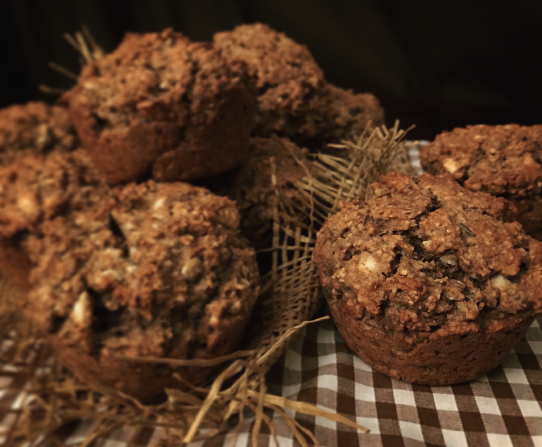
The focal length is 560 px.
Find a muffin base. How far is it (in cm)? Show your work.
Position in the image: (430, 349)
Edge pixels: (347, 344), (508, 352)
Size in pixels = sqrt((508 - 347)^2 + (352 - 344)^2) = 161 px
Actual size: about 5.4 cm
Distance from the camera = focal length * actual size / size in pixels = 560 * 5.4 / 161 = 18.8 cm
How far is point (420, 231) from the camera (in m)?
0.190
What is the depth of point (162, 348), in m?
0.168
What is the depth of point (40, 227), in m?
0.171
